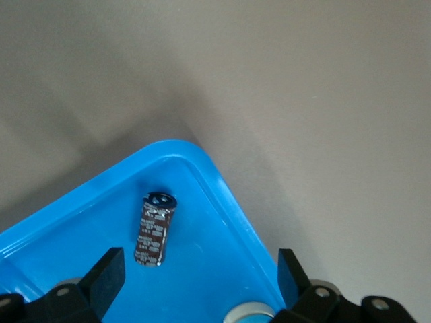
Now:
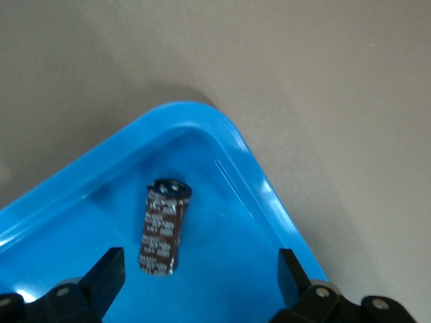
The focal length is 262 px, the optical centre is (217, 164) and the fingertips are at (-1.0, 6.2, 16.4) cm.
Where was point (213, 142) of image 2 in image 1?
[194, 168]
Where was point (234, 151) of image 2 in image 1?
[210, 177]
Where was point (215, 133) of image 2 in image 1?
[196, 162]
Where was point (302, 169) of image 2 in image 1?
[263, 187]
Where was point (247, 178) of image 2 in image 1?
[219, 196]
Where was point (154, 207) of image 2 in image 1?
[148, 214]
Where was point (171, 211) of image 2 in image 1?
[160, 217]
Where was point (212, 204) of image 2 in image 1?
[193, 211]
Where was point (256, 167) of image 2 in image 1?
[227, 189]
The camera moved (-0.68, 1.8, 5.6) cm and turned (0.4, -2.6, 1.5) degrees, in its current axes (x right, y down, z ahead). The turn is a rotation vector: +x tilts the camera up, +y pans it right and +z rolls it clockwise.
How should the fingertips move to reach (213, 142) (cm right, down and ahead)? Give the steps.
Match in image 1: (194, 168)
Lens distortion: small
Without the rotation = (194, 168) rotated by (-0.4, 2.6, -1.5) degrees = (206, 170)
Disparity in y = 170 - 142 = 28 px
Pixels from centre = 170 - 164 = 6 px
Depth = (focal length · move down - pixels from centre · move ahead) / disparity = (262 · 1.8 - 6 · 5.6) / 28 = (471.6 - 33.6) / 28 = 438 / 28 = 15.6 cm
Right of the camera = (x - centre x) · depth / focal length = (213 - 217) · 15.6 / 262 = -0.2 cm
Down from the camera = (y - centre y) · depth / focal length = (142 - 164) · 15.6 / 262 = -1.3 cm
Offset = (right, down, depth) - fingertips = (-0.2, -1.3, 15.6) - (-1.0, 6.2, 16.4) = (0.8, -7.5, -0.8) cm
Between the fingers? no
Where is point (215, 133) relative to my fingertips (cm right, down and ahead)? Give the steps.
Match in image 1: (196, 162)
Lens distortion: small
Without the rotation = (196, 162) rotated by (-0.4, 2.6, -1.5) degrees = (208, 164)
Disparity in y = 164 - 133 = 31 px
Pixels from centre = 164 - 164 = 0 px
Depth = (focal length · move down - pixels from centre · move ahead) / disparity = (262 · 1.8 - 0 · 5.6) / 31 = (471.6 - 0) / 31 = 471.6 / 31 = 15.2 cm
Right of the camera = (x - centre x) · depth / focal length = (215 - 217) · 15.2 / 262 = -0.1 cm
Down from the camera = (y - centre y) · depth / focal length = (133 - 164) · 15.2 / 262 = -1.8 cm
Offset = (right, down, depth) - fingertips = (-0.1, -1.8, 15.2) - (-1.0, 6.2, 16.4) = (0.9, -8.0, -1.2) cm
Between the fingers? no
